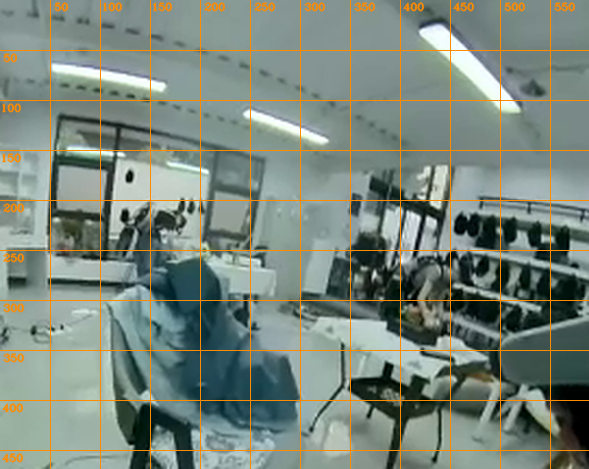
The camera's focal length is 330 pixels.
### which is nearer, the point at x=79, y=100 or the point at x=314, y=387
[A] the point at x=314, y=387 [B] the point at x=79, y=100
A

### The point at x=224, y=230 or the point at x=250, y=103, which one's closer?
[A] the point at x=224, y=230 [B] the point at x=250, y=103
B

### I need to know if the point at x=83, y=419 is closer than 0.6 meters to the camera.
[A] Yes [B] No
B

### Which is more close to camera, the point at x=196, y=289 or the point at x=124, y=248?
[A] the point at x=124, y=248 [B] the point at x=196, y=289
B

